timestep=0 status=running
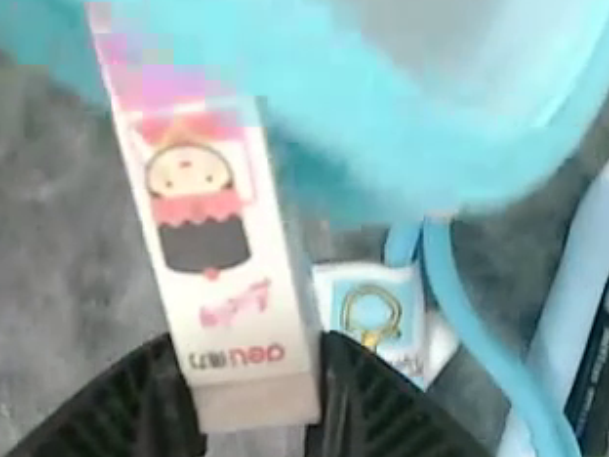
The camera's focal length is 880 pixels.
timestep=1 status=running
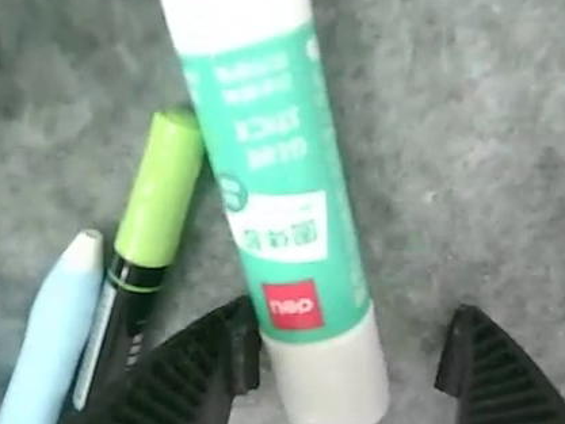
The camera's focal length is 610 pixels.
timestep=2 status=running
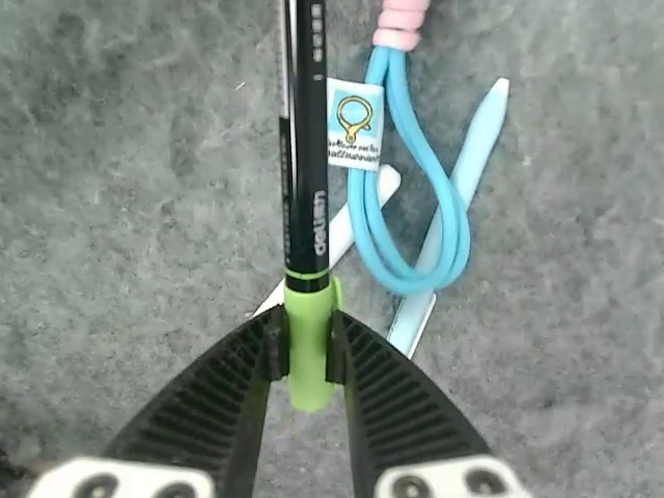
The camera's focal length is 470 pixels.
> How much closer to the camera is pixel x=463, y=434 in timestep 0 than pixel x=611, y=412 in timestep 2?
11.7 cm
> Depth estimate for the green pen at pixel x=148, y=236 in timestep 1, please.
approx. 10.1 cm
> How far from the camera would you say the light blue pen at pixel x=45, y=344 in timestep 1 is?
approx. 11.1 cm
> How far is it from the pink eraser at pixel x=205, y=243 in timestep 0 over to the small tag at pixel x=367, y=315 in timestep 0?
approx. 8.4 cm
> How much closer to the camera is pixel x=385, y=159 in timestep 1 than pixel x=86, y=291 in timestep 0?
9.1 cm
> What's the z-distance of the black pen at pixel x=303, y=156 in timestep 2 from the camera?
approx. 11.0 cm
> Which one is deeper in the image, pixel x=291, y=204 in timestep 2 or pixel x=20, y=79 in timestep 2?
pixel x=20, y=79 in timestep 2
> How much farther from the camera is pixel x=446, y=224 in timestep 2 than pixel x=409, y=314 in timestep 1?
5.2 cm
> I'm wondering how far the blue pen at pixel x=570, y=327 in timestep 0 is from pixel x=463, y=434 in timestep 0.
approx. 9.4 cm
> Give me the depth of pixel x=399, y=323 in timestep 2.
approx. 19.3 cm
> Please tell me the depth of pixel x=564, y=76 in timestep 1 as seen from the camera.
approx. 10.0 cm
